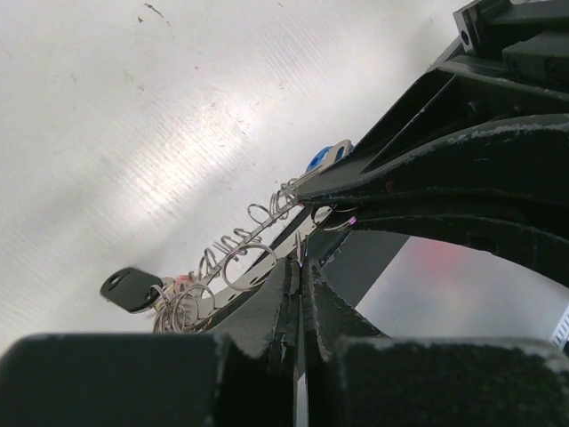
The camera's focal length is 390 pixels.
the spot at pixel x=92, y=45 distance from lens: 33.2 cm
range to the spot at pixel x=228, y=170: 38.0 cm
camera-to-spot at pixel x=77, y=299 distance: 33.0 cm
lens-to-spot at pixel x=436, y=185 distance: 11.7 cm
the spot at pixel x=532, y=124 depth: 8.0 cm
